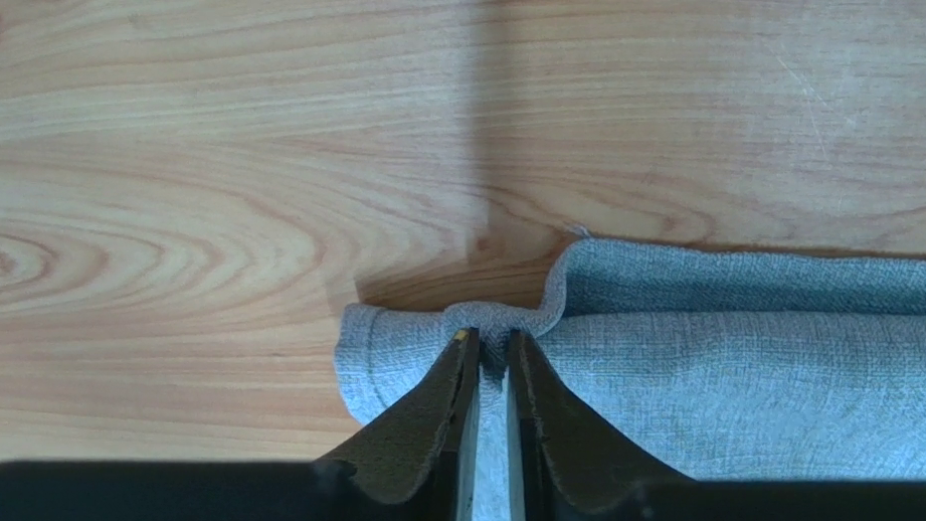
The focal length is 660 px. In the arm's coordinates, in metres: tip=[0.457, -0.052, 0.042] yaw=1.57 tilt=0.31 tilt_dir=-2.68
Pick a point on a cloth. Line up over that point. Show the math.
Cloth: pixel (781, 366)
Going straight down, the gripper lands at: (510, 277)
Gap right in the image ≈ 0.067 m
Gap up in the image ≈ -0.006 m
Image right, in the arm's axes = (cos(yaw), sin(yaw)) = (cos(1.57), sin(1.57)) = (0.001, 1.000)
Image up, in the arm's axes = (-sin(yaw), cos(yaw)) = (-1.000, 0.001)
Move = gap right × image right + gap up × image up = 0.067 × (0.001, 1.000) + (-0.006) × (-1.000, 0.001) = (0.006, 0.067) m
New position = tip + move = (0.457, -0.052) + (0.006, 0.067) = (0.463, 0.015) m
Length of the move = √(0.006² + 0.067²) = 0.067 m
Lined up before the move (within 0.02 m)? 0.067 ≥ 0.02, so no
